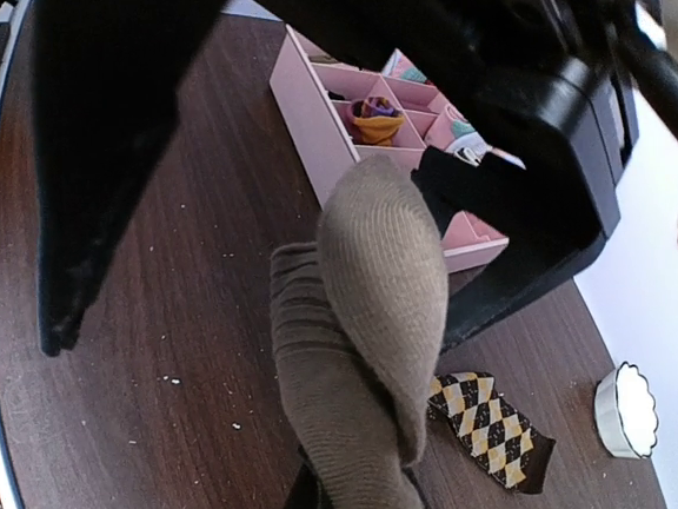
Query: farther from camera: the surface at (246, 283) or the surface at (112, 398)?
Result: Looks like the surface at (246, 283).
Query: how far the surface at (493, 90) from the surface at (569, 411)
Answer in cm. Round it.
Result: 48 centimeters or so.
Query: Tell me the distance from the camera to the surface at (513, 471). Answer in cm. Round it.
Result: Depth: 32 centimeters.
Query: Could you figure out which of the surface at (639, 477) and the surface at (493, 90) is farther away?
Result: It's the surface at (639, 477).
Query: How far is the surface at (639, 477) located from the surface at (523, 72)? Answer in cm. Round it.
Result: My estimate is 66 centimeters.
